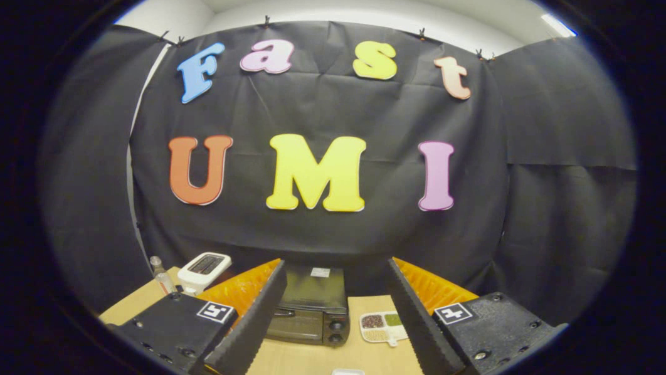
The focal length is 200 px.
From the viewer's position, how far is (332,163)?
0.71m

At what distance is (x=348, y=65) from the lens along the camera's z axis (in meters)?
0.69

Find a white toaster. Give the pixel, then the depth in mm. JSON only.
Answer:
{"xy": [204, 268], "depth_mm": 488}

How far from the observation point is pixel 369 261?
698mm

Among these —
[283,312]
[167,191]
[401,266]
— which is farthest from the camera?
[167,191]

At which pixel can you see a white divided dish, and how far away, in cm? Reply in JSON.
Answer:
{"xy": [384, 327], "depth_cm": 43.1}

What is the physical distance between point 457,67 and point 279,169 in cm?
99.5

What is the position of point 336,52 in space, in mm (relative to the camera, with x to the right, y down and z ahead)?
(8, -668, 686)

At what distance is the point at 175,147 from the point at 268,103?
0.46 metres

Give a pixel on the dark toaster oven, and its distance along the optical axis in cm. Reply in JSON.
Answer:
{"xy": [311, 308], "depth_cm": 33.7}

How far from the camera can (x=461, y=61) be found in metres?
0.66

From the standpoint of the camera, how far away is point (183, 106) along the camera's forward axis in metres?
0.65

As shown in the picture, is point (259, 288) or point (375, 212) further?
point (375, 212)

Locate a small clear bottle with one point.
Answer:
(160, 275)

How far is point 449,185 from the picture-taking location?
0.70 m

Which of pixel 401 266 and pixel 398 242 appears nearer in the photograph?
pixel 401 266

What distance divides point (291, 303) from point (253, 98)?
0.79 metres

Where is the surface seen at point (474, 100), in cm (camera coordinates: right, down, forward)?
(65.3, -46.5, 67.5)

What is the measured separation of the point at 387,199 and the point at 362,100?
44.4 cm

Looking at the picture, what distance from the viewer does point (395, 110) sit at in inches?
27.81

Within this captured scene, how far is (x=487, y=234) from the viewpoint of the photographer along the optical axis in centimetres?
69.7
